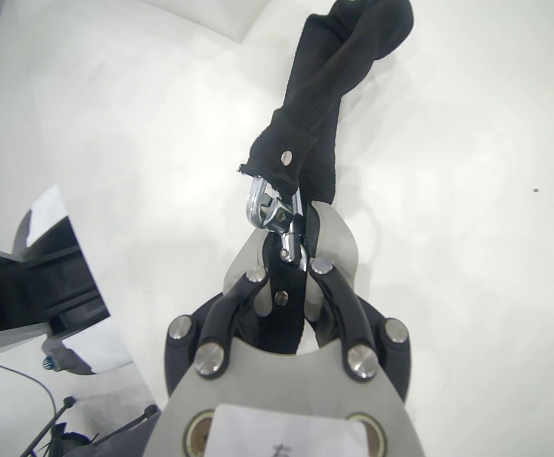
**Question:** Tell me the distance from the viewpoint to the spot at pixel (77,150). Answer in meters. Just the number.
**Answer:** 0.181

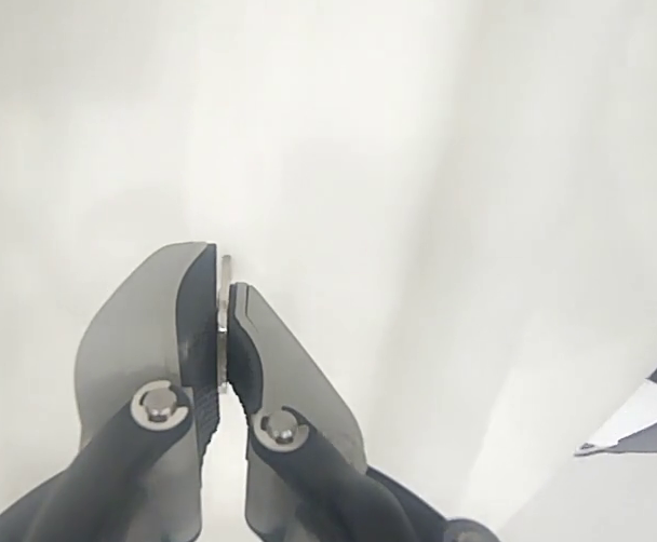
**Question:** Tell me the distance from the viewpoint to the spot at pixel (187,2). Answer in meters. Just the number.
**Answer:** 0.144

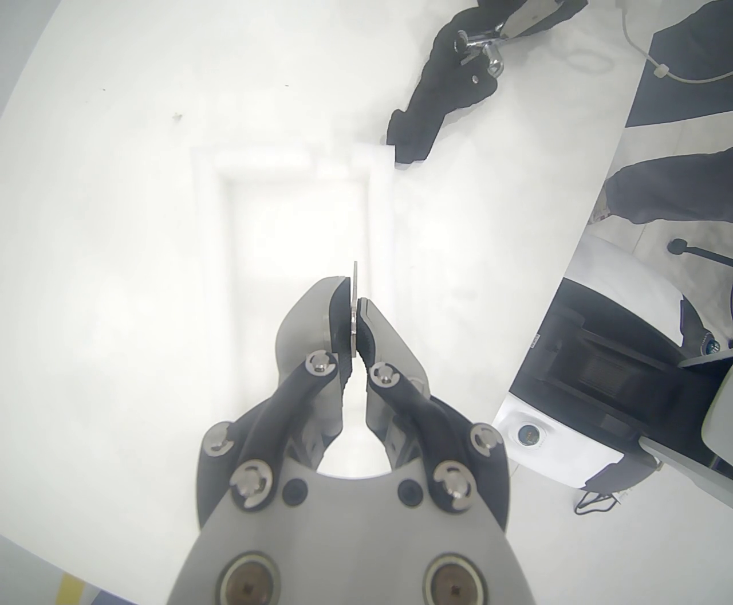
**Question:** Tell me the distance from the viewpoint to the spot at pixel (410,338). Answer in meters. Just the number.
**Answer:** 0.281

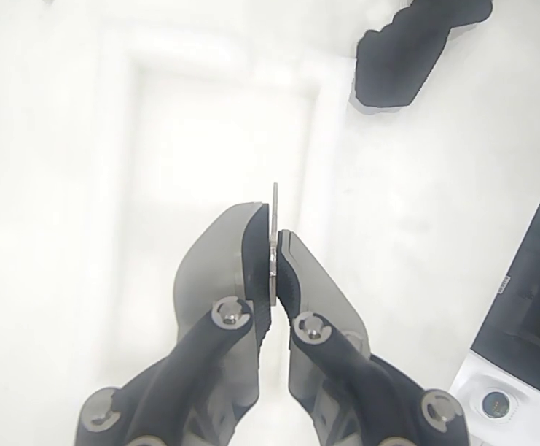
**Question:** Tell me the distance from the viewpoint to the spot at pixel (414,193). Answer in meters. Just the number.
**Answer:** 0.278

